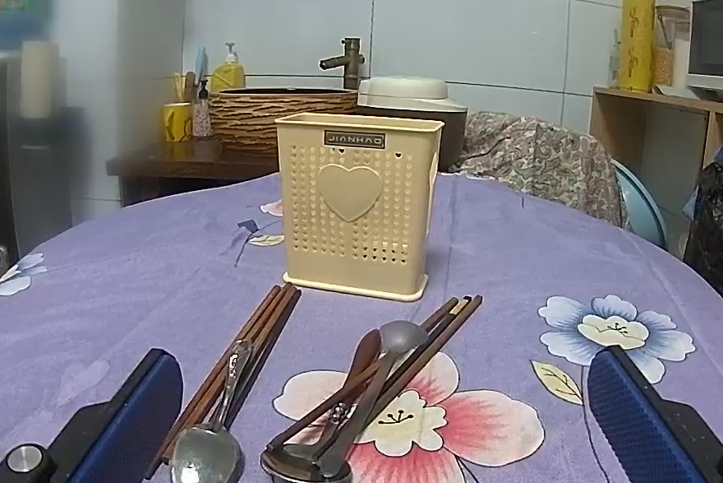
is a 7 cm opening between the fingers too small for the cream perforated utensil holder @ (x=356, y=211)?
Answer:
Yep
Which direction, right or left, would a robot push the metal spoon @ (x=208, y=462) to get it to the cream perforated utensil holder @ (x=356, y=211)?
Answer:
Right
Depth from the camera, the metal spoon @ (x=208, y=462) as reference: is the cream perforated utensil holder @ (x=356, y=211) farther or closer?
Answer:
Farther
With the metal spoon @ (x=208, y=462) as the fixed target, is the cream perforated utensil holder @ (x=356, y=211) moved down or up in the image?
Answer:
Down
